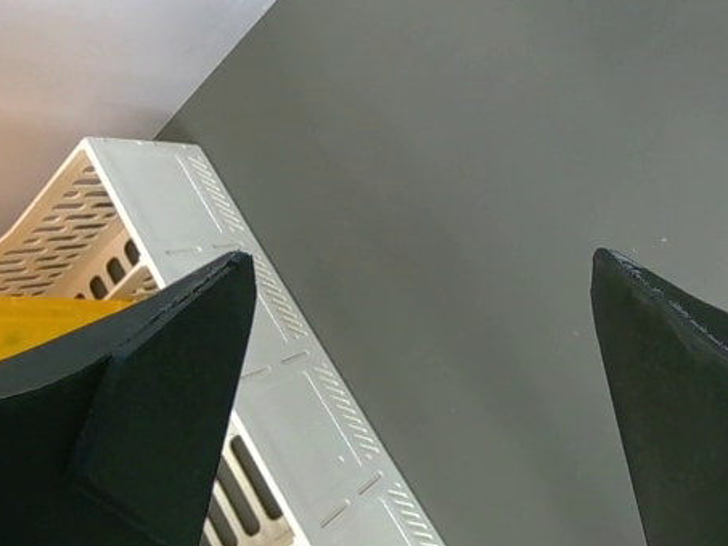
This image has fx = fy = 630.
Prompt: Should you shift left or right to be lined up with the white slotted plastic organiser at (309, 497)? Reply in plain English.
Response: The white slotted plastic organiser? left.

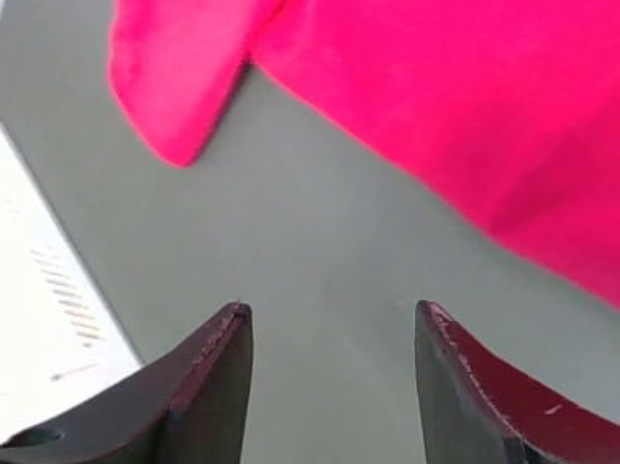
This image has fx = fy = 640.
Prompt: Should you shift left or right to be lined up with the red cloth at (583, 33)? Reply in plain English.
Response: The red cloth? right.

